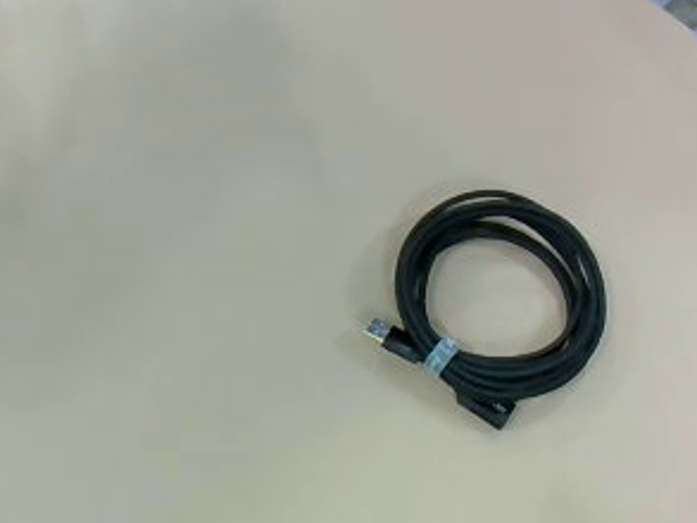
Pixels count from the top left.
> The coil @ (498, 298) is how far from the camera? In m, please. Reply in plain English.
Maybe 0.509 meters.
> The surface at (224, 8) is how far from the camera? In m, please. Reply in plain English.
Maybe 0.576 meters.
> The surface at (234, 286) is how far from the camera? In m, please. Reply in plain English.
Maybe 0.508 meters.
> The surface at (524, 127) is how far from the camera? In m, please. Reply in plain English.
Maybe 0.548 meters.
